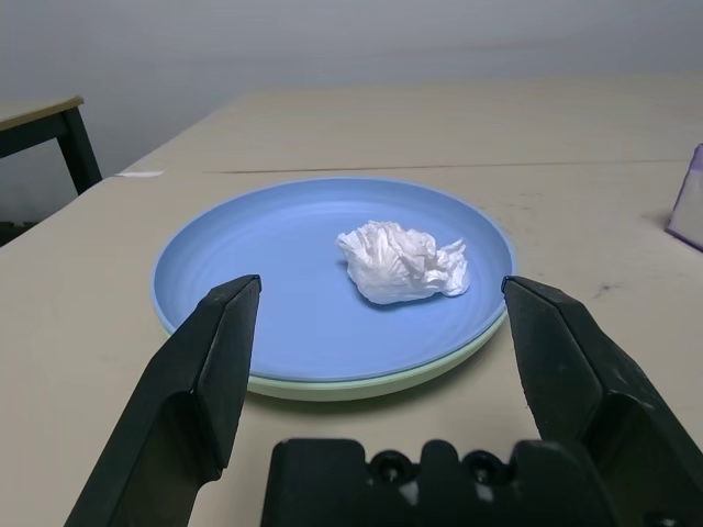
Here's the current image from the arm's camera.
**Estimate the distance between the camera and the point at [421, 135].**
56.1 cm

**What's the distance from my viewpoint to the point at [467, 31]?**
113.1 cm

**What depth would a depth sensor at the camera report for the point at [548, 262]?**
27.6 cm

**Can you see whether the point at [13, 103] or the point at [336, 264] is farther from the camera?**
the point at [13, 103]

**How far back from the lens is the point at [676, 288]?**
24.5 cm

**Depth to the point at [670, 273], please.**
25.7 cm

